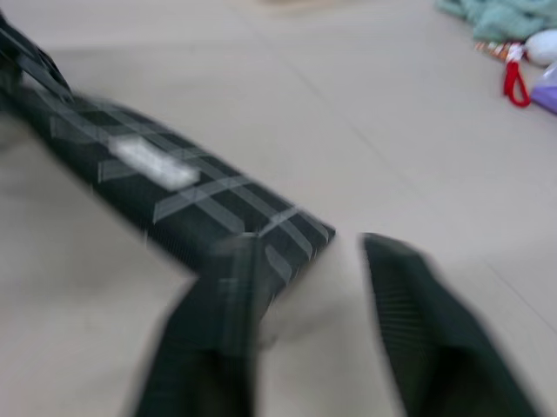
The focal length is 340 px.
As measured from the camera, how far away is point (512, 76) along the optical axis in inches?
16.45

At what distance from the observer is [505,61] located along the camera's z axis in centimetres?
45.8

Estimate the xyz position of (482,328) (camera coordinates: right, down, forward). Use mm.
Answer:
(39, 23, 64)

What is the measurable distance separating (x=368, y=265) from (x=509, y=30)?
1.812 feet

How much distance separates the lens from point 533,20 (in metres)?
0.459

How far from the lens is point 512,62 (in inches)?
17.14

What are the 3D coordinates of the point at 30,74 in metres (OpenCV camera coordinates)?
(-0.153, -0.084, 0.212)

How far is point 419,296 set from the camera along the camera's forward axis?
0.067 metres

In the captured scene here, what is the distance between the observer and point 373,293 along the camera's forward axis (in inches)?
3.63

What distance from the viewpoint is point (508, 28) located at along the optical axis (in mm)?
473

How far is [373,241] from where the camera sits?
0.095 m

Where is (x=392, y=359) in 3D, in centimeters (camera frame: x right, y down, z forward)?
(2.7, 3.4, 7.7)

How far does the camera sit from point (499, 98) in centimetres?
40.2
